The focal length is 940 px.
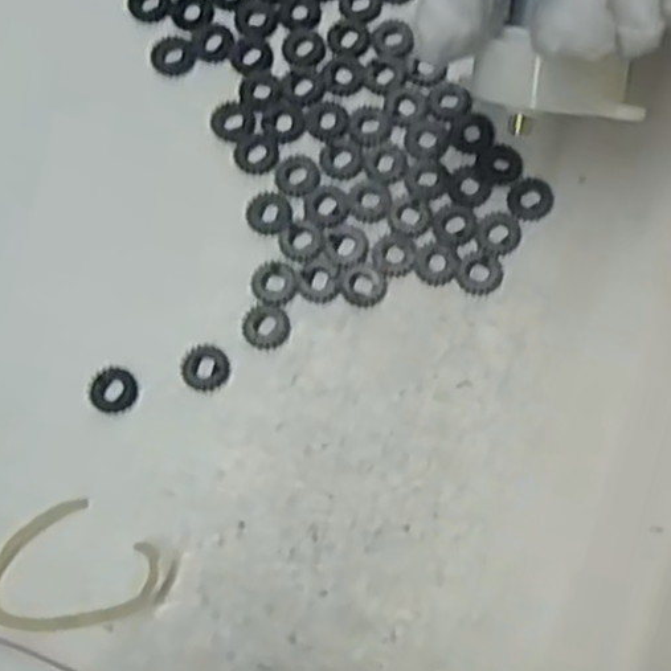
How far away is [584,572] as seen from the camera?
193 millimetres

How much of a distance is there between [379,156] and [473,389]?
0.062m

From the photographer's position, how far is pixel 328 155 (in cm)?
22.9

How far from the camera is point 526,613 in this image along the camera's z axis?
19.1cm

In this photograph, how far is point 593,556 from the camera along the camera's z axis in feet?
0.636

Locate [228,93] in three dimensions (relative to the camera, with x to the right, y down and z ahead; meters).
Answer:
(-0.025, -0.059, 0.237)

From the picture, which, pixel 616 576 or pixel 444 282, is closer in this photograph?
pixel 616 576

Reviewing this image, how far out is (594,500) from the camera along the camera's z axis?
198 mm

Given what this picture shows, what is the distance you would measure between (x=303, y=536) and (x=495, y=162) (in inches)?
3.84

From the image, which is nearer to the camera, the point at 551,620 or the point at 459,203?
the point at 551,620

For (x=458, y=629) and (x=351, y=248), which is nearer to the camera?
(x=458, y=629)

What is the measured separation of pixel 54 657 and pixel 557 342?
0.419 ft

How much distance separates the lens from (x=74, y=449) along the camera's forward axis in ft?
0.709

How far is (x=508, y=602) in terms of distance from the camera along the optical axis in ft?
0.632

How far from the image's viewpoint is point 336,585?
20.0cm

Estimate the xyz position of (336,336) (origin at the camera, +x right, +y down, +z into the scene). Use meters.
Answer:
(0.001, 0.000, 0.217)

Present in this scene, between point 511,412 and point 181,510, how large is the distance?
0.248 feet

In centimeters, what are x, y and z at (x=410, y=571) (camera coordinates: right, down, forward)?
(1.6, 5.0, 19.7)

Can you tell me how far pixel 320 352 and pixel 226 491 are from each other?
38mm

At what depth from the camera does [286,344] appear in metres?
0.218

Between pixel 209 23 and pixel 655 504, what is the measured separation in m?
0.159
